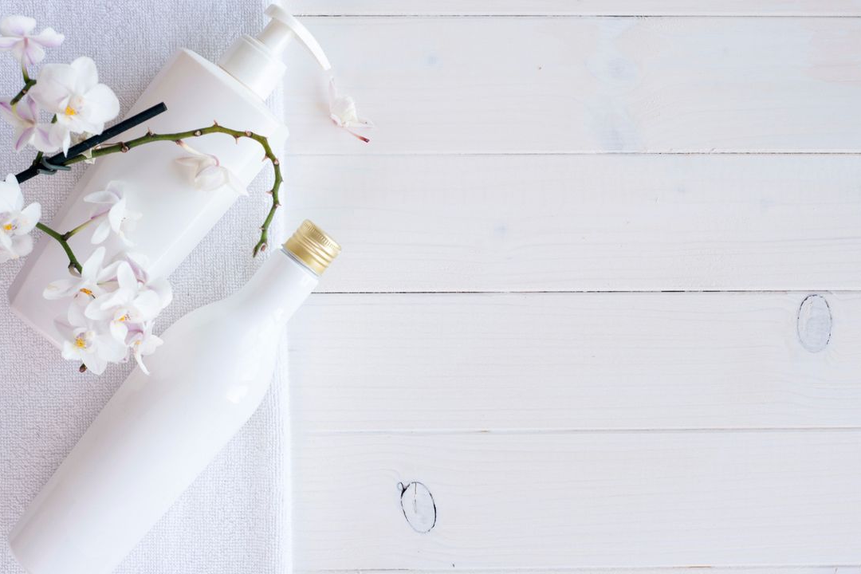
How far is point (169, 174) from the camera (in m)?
0.40
